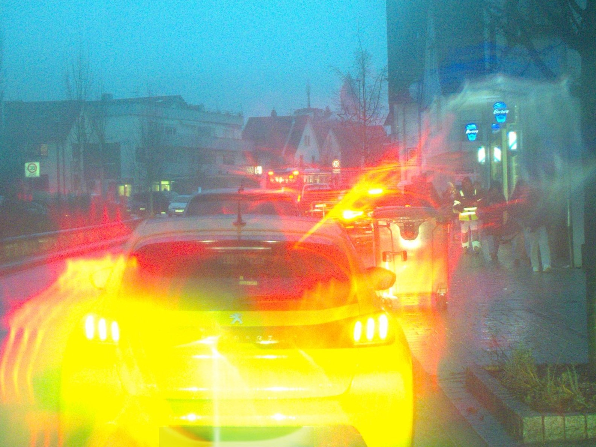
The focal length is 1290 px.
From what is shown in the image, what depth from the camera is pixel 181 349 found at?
18.6ft

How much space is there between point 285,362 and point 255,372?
0.15 metres

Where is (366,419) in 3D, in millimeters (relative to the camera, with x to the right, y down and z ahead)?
(300, 860, 5682)

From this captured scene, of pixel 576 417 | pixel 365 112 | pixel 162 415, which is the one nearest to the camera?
pixel 162 415

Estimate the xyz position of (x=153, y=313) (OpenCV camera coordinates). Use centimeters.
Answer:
(-65, 40, 575)

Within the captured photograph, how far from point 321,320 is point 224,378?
0.50m

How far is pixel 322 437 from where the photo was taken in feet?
18.4

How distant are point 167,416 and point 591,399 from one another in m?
3.62

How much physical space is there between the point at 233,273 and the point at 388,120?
31.0 meters

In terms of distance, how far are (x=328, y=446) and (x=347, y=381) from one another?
1.00 ft

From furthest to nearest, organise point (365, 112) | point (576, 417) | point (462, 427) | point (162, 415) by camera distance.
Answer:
point (365, 112) > point (462, 427) > point (576, 417) > point (162, 415)

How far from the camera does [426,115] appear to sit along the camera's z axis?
2425 inches

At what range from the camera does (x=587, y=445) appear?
25.4 feet

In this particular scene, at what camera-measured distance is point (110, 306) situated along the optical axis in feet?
22.9

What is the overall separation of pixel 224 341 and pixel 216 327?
0.25 feet

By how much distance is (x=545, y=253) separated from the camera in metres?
22.8

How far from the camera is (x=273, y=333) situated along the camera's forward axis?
5686mm

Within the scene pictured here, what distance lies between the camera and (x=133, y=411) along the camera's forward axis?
5693 mm

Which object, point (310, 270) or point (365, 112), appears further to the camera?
point (365, 112)

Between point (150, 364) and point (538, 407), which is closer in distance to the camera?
point (150, 364)

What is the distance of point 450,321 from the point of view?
15.5m

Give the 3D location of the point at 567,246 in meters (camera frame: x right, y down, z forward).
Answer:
(5.75, 0.50, 27.53)
